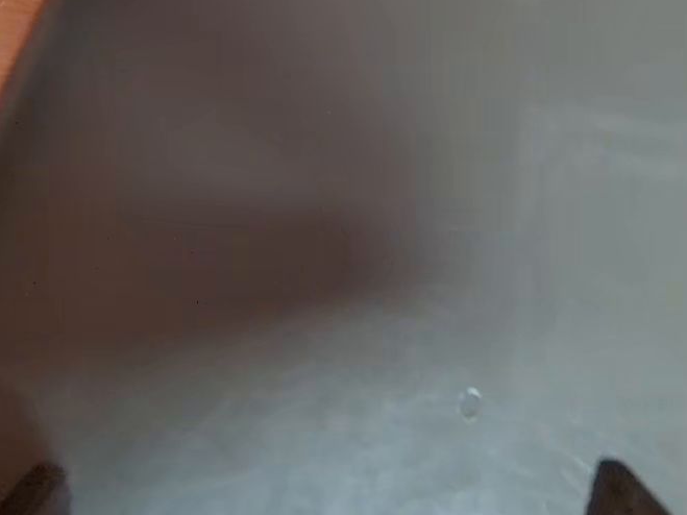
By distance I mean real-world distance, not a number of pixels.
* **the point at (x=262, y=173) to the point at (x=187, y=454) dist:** 40 mm.
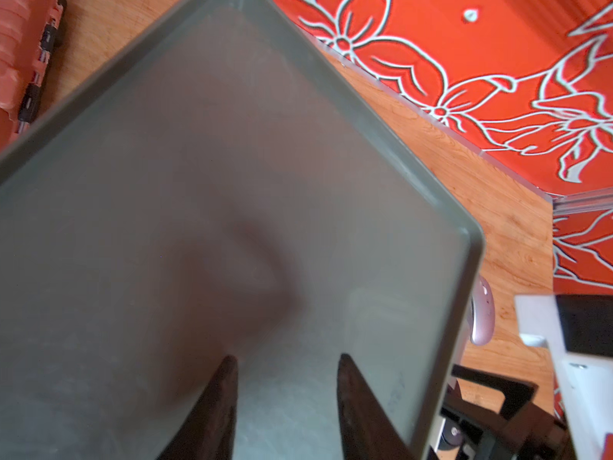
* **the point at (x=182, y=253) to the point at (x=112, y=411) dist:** 52 mm.
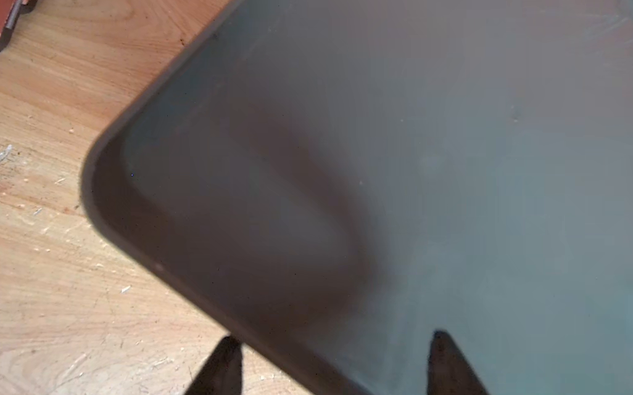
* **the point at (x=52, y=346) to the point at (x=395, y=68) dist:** 262 mm.
